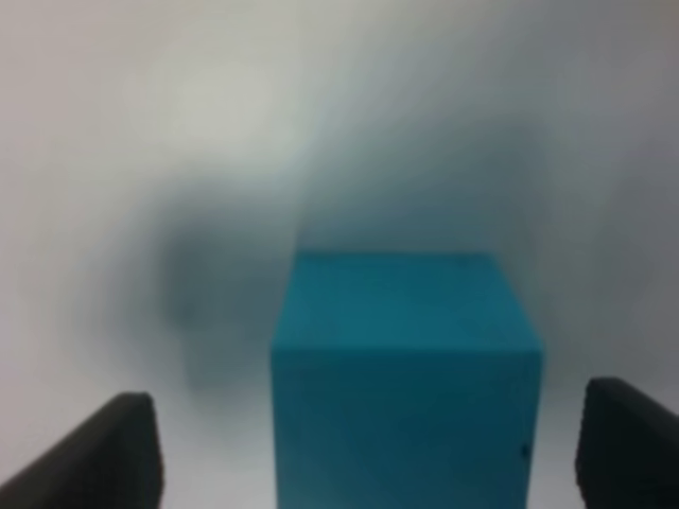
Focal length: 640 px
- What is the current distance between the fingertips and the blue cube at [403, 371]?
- ~2.9 cm
